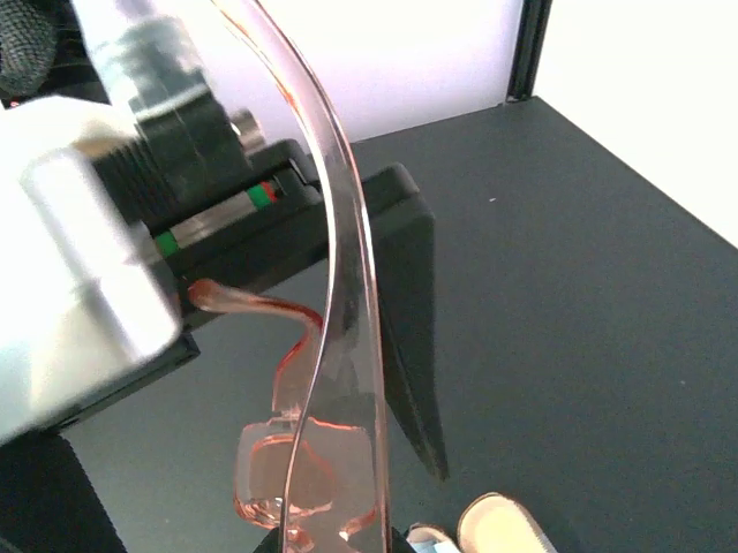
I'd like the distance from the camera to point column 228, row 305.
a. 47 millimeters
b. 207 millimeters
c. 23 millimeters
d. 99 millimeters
d

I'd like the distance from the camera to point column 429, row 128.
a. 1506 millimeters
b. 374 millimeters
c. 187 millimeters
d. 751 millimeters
d

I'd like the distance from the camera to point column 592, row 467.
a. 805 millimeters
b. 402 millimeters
b

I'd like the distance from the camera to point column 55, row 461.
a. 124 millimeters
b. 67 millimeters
a

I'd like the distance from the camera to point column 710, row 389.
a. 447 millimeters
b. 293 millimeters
a

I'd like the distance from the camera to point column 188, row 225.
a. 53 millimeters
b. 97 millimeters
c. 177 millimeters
b

